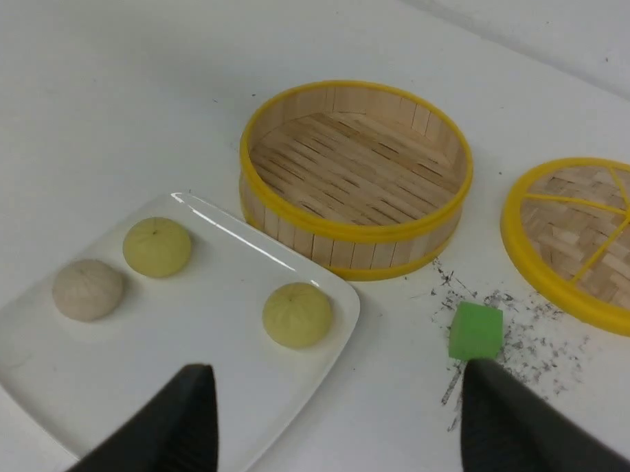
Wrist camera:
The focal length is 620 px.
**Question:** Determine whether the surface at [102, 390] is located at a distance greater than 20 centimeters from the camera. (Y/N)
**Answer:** Y.

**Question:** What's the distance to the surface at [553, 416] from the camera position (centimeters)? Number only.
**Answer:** 9.2

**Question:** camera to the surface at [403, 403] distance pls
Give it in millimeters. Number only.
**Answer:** 483

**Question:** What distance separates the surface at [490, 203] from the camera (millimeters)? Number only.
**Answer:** 644

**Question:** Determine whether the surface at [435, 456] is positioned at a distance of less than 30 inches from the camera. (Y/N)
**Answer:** Y.

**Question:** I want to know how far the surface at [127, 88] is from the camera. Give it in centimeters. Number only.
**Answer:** 73.7

